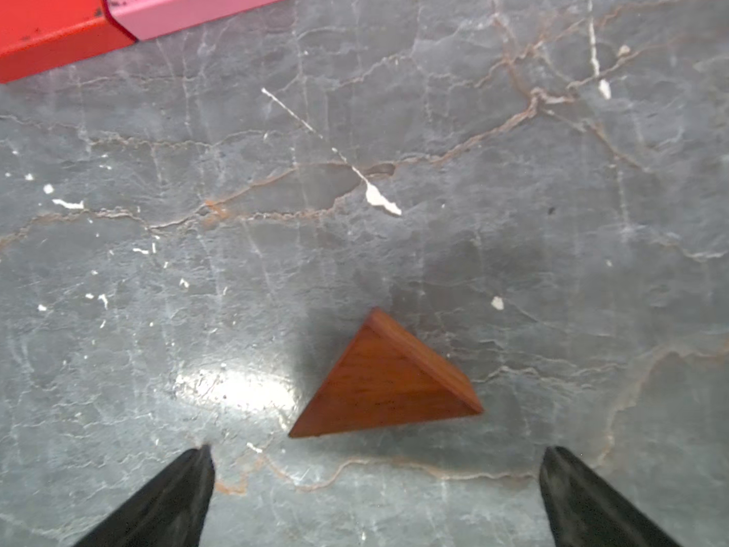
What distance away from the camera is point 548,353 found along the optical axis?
12.1 cm

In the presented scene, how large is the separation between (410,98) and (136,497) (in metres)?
0.131

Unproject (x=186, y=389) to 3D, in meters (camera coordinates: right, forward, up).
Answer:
(-0.070, 0.140, -0.042)

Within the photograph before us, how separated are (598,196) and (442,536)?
0.422 ft

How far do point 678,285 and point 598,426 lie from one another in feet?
0.174

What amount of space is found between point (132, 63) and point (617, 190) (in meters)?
0.184

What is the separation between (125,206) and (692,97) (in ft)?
0.684

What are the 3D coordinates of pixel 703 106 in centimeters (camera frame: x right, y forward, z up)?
(11.4, 11.1, 5.2)

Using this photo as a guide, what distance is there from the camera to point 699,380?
11.5 centimetres

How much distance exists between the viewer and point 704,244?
0.113 m

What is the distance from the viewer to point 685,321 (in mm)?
115

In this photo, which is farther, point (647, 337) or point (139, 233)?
point (139, 233)

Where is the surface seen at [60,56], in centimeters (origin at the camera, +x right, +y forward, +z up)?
(-11.4, 13.2, 7.6)

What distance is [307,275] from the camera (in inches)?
5.16

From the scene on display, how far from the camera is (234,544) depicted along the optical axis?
0.460 feet

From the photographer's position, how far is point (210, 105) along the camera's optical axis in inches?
5.20

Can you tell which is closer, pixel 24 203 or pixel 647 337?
pixel 647 337

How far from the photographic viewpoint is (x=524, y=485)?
0.409ft

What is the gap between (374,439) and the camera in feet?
0.429

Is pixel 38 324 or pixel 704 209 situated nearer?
pixel 704 209
